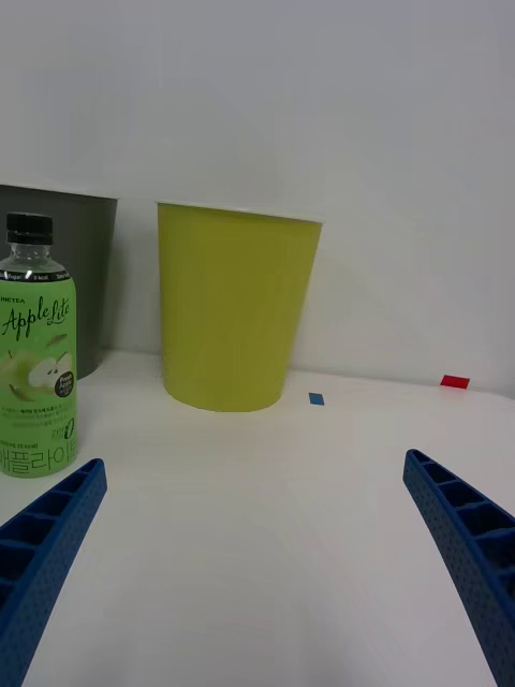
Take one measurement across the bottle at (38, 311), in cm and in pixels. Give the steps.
Real size ≈ 20.5 cm
Edge pixels: (38, 215), (38, 476)
Size in the image = 476 − 215 = 261 px
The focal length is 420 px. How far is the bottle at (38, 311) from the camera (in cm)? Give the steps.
Distance = focal length × real size ÷ size in the image = 420 × 20.5 ÷ 261 = 33.0 cm
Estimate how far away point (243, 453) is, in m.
0.419
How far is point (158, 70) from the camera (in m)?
0.525
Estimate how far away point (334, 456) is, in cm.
43.3
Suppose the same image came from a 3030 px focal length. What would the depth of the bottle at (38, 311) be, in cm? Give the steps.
Distance = focal length × real size ÷ size in the image = 3030 × 20.5 ÷ 261 = 238.0 cm
